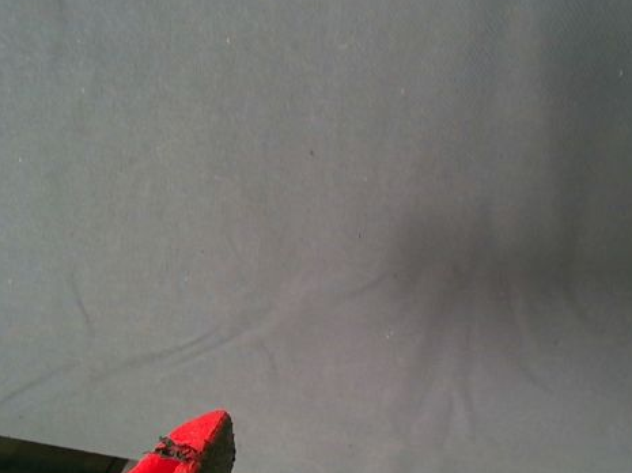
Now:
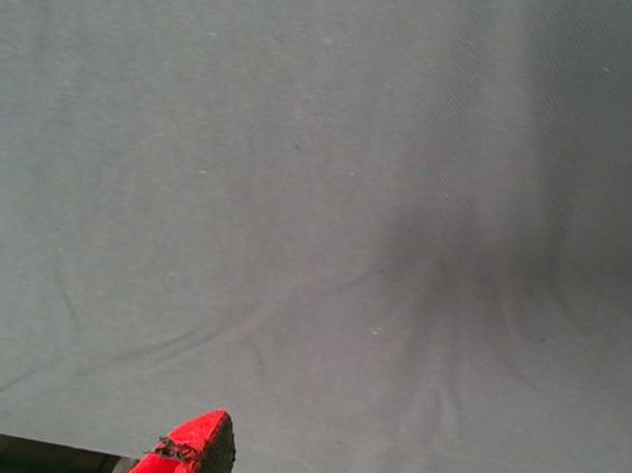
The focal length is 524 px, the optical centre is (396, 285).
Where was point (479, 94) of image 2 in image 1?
[493, 99]
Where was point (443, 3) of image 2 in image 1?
[459, 8]
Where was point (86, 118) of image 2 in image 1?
[101, 125]
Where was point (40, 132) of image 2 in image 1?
[55, 139]
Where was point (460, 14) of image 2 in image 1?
[475, 19]
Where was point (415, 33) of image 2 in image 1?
[430, 38]
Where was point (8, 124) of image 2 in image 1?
[25, 131]
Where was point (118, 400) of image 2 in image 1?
[131, 404]
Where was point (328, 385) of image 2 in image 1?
[340, 388]
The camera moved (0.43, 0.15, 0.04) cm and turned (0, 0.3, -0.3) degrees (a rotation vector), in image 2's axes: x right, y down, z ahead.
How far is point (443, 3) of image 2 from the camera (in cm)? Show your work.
Match in image 1: (459, 8)
Lens distortion: small
With the camera's turn undone = (459, 8) rotated by (0, -0.3, 0.3) degrees = (458, 8)
Shift in x = 458 - 443 = 15 px
Pixels from centre = 458 - 396 = 62 px
Depth = (focal length * move right - pixels from centre * move ahead) / shift = (524 * 0.43 - 62 * 0.04) / 15 = (225.32 - 2.48) / 15 = 222.84 / 15 = 14.9 cm
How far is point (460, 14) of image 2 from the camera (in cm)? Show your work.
Match in image 1: (475, 19)
Lens distortion: small
With the camera's turn undone = (475, 19) rotated by (0, -0.3, 0.3) degrees = (474, 20)
Shift in x = 474 - 460 = 14 px
Pixels from centre = 474 - 396 = 78 px
Depth = (focal length * move right - pixels from centre * move ahead) / shift = (524 * 0.43 - 78 * 0.04) / 14 = (225.32 - 3.12) / 14 = 222.2 / 14 = 15.9 cm
